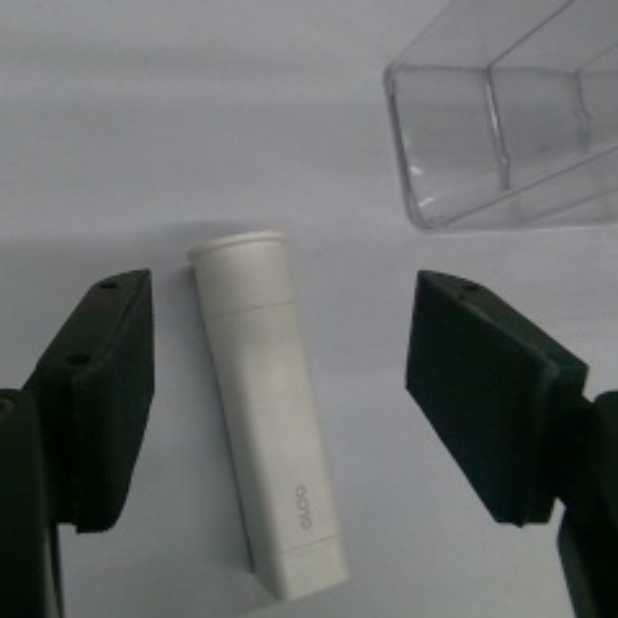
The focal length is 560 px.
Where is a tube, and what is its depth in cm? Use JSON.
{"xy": [274, 415], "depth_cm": 13.7}
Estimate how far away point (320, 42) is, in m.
0.183
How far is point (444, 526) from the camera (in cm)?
16.9
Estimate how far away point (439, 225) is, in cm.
18.0
